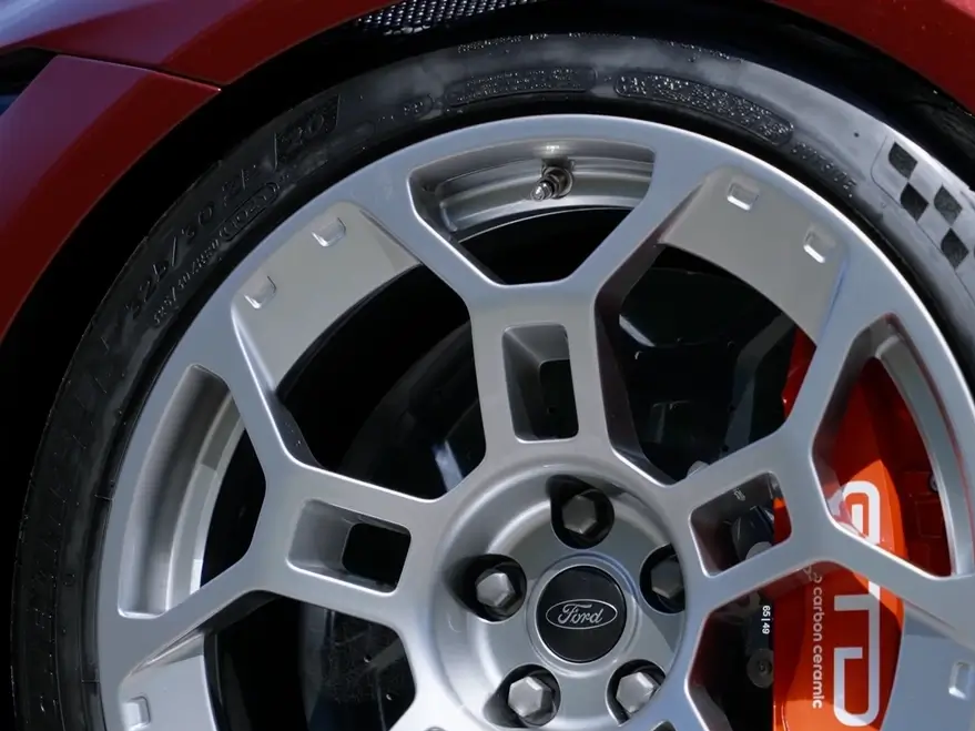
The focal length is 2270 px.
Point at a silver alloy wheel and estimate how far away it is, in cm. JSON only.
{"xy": [478, 656], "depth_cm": 133.2}
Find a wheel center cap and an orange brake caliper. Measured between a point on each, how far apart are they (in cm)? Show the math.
Wheel center cap: pixel (581, 613), depth ≈ 133.0 cm
Orange brake caliper: pixel (850, 620), depth ≈ 123.9 cm
Gap across the image ≈ 14.7 cm
Depth gap = 133.0 - 123.9 = 9.1 cm
Distance = √(gap across the image² + depth gap²) = √(14.7² + 9.1²) = 17.3 cm
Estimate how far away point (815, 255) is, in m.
1.200
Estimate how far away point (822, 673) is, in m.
1.249
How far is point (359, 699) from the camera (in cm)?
148.0
